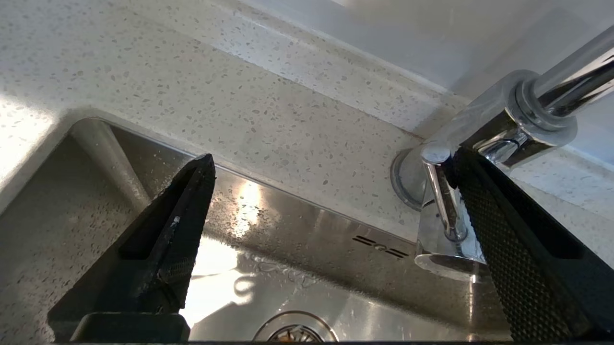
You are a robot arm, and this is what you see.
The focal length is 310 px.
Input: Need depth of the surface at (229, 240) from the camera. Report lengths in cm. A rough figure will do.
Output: ~42 cm
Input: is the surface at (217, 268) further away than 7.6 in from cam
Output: yes
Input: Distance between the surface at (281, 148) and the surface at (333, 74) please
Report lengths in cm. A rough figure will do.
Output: ~8 cm
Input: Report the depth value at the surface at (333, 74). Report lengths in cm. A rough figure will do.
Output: ~26 cm
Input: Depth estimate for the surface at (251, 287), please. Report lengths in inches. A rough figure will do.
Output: ~17 in
